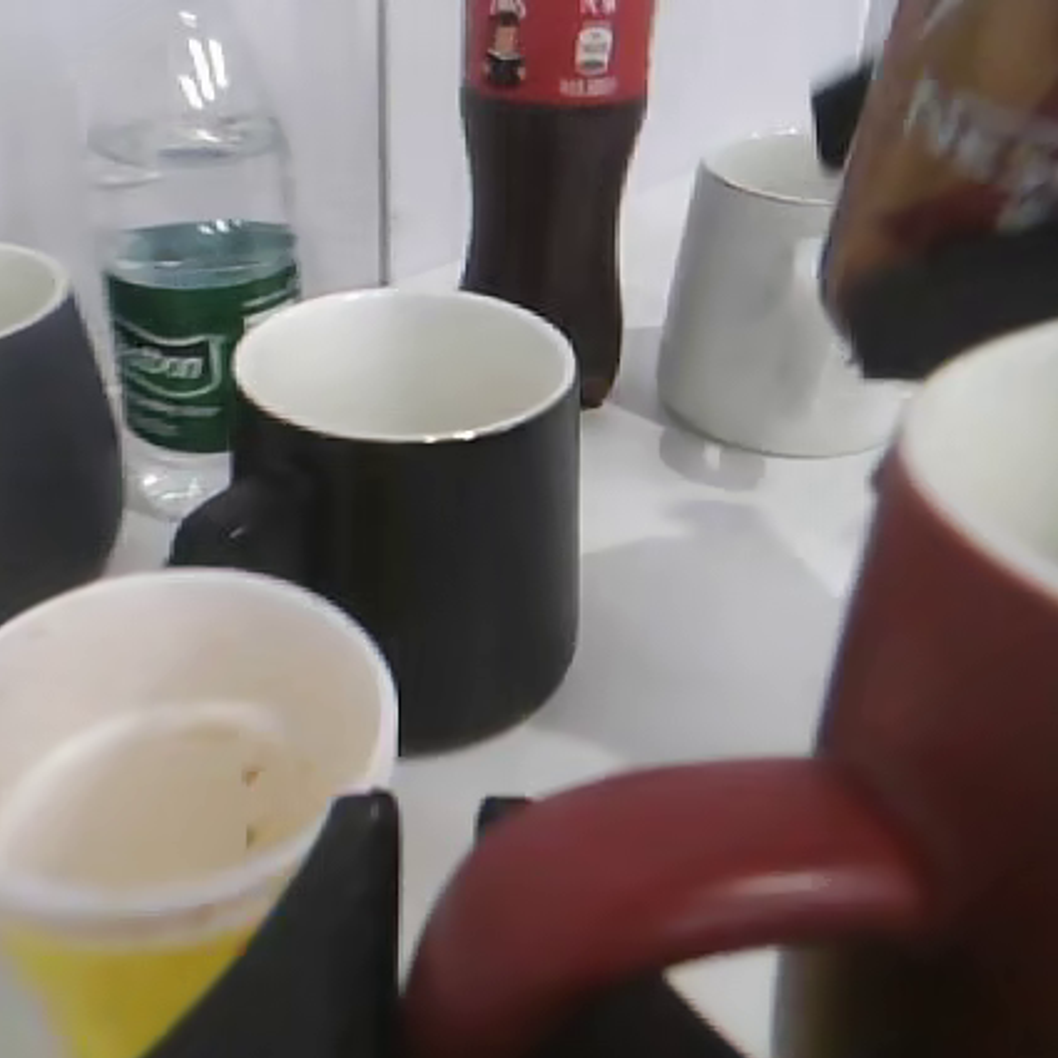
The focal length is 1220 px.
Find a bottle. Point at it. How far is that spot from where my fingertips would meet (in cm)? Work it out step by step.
Where the fingertips would meet: pixel (434, 918), depth ~ 12.0 cm
Bottle: pixel (558, 68), depth ~ 36.1 cm
Ahead = object depth - fingertip depth = 36.1 - 12.0 = 24.1 cm
Right of the fingertips ~ 4.2 cm
Down from the fingertips ~ -17.8 cm
Total distance = sqrt(ahead**2 + right**2 + down**2) = sqrt(24.1**2 + 4.2**2 + (-17.8)**2) = 30.3 cm
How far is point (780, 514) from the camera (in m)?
0.38
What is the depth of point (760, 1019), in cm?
23.7
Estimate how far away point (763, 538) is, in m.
0.37
